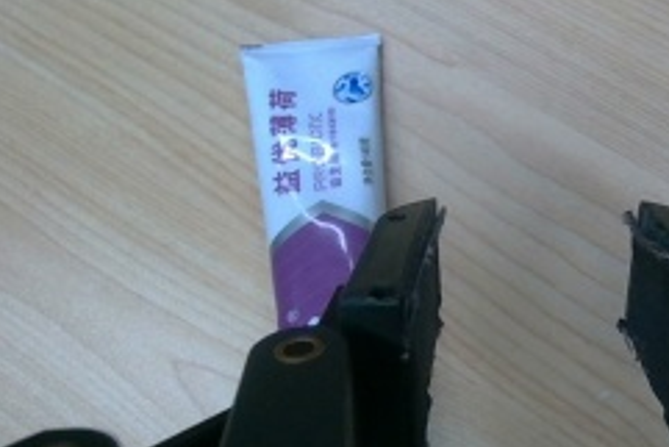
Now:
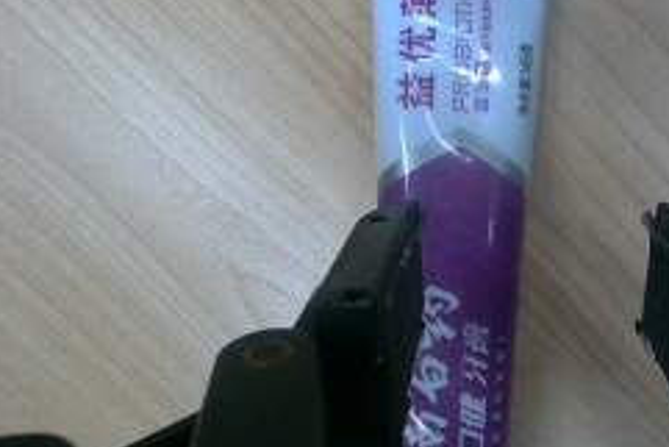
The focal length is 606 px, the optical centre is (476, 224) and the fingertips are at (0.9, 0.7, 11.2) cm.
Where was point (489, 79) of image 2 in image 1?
[339, 164]
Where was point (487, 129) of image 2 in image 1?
[342, 197]
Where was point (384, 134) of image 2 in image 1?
[269, 219]
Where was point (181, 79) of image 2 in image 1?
[124, 222]
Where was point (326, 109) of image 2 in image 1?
[233, 220]
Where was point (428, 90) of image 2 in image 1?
[296, 180]
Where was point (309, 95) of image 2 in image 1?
[219, 213]
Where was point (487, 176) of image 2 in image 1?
[345, 229]
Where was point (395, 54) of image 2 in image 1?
[270, 161]
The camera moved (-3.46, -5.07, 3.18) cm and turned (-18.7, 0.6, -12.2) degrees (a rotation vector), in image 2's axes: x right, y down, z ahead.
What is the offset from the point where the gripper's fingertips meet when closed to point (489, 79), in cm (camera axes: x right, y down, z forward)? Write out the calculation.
Match in image 1: (339, 164)
Lens distortion: small
Without the rotation = (339, 164) rotated by (18.7, -0.6, 12.2) degrees = (358, -82)
Disparity in y = -82 − 79 = -161 px
Pixels from centre = -82 − 224 = -306 px
Depth = (focal length × move down − pixels from centre × move ahead) ÷ disparity = (606 × (-5.07) − (-306) × 3.18) ÷ (-161) = (-3072.42 − (-973.08)) ÷ (-161) = -2099.34 ÷ (-161) = 13.0 cm
Right of the camera = (x − centre x) × depth ÷ focal length = (489 − 476) × 13.0 ÷ 606 = 0.3 cm
Down from the camera = (y − centre y) × depth ÷ focal length = (79 − 224) × 13.0 ÷ 606 = -3.1 cm
Offset = (right, down, depth) − fingertips = (0.3, -3.1, 13.0) − (0.9, 0.7, 11.2) = (-0.6, -3.8, 1.8) cm
Between the fingers? no
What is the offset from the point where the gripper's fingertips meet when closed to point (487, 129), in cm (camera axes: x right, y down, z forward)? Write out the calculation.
Match in image 1: (342, 197)
Lens distortion: small
Without the rotation = (342, 197) rotated by (18.7, -0.6, 12.2) degrees = (356, -42)
Disparity in y = -42 − 129 = -171 px
Pixels from centre = -42 − 224 = -266 px
Depth = (focal length × move down − pixels from centre × move ahead) ÷ disparity = (606 × (-5.07) − (-266) × 3.18) ÷ (-171) = (-3072.42 − (-845.88)) ÷ (-171) = -2226.54 ÷ (-171) = 13.0 cm
Right of the camera = (x − centre x) × depth ÷ focal length = (487 − 476) × 13.0 ÷ 606 = 0.2 cm
Down from the camera = (y − centre y) × depth ÷ focal length = (129 − 224) × 13.0 ÷ 606 = -2.0 cm
Offset = (right, down, depth) − fingertips = (0.2, -2.0, 13.0) − (0.9, 0.7, 11.2) = (-0.7, -2.7, 1.8) cm
Between the fingers? no
